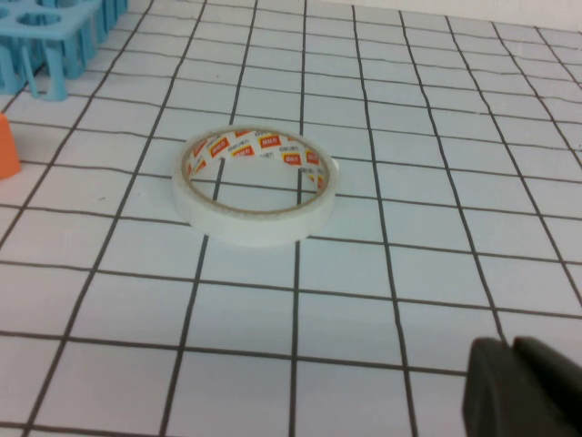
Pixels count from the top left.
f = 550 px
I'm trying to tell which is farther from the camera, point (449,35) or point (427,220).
point (449,35)
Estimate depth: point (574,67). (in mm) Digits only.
472
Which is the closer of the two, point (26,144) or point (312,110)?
point (26,144)
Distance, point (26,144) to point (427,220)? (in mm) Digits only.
229
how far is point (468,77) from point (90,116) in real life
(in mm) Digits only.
285
